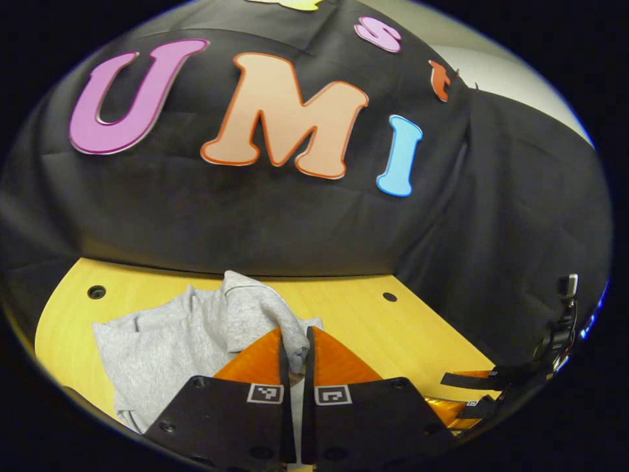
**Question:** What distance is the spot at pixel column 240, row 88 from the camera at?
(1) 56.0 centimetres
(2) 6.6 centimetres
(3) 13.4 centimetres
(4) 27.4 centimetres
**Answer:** 4

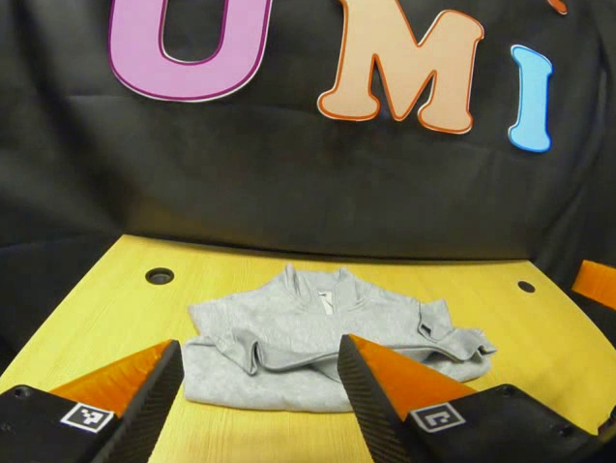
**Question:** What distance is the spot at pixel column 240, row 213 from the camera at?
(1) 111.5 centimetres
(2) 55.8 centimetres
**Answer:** 2

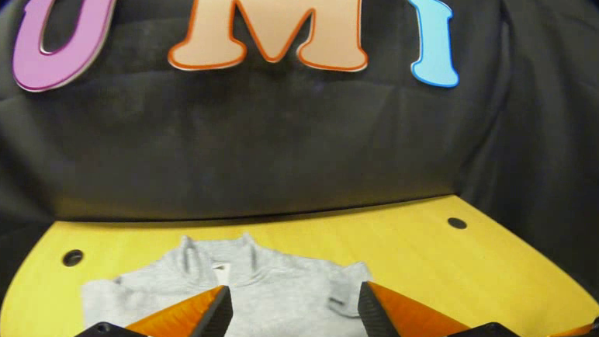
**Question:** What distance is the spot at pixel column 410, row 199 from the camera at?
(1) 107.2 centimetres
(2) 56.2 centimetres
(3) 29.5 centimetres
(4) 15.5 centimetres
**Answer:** 2

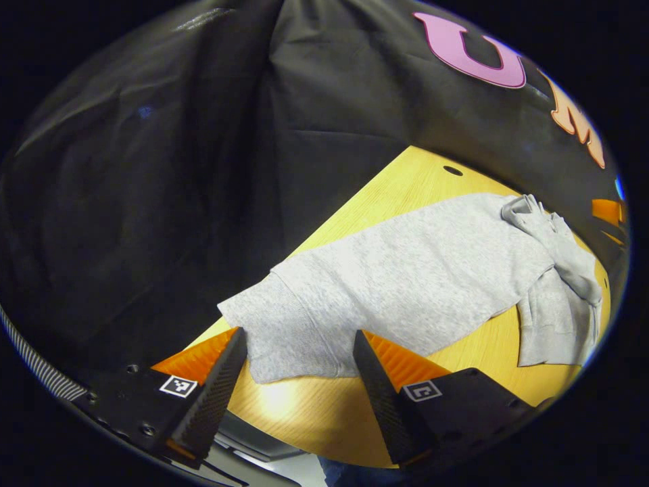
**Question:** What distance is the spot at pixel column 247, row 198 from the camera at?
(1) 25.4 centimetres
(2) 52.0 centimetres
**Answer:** 2

